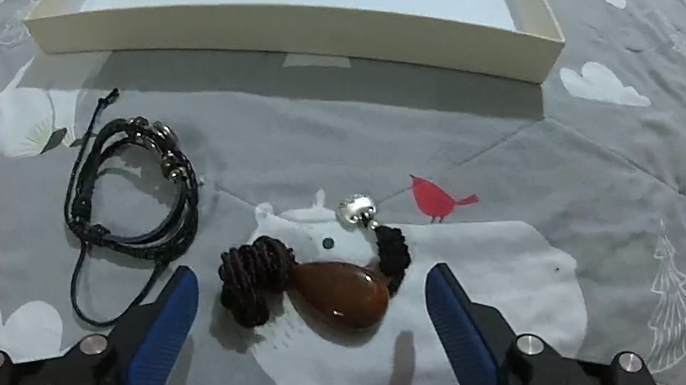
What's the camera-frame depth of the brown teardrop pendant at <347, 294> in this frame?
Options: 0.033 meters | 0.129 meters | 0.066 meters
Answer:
0.129 meters
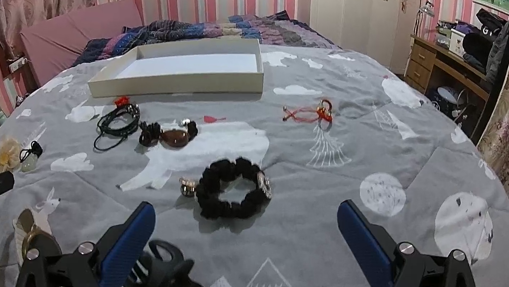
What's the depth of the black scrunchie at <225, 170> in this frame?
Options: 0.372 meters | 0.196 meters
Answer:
0.196 meters
